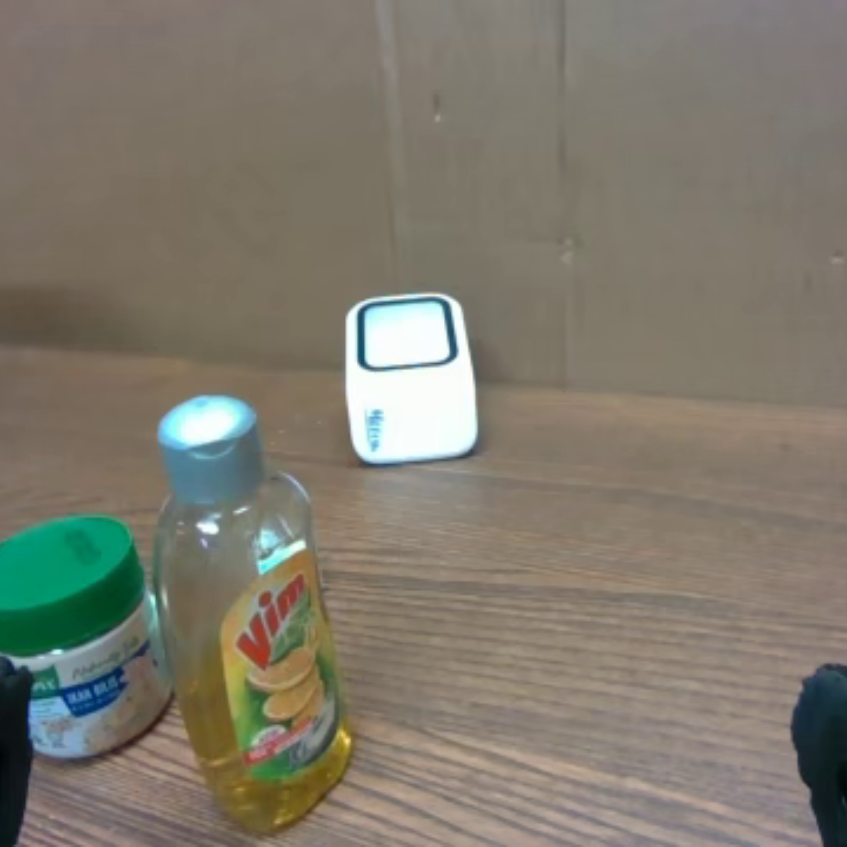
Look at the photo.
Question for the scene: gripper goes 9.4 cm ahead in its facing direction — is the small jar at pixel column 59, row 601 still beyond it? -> yes
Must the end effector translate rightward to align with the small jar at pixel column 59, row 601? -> no
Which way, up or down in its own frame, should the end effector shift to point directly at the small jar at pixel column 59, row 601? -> down
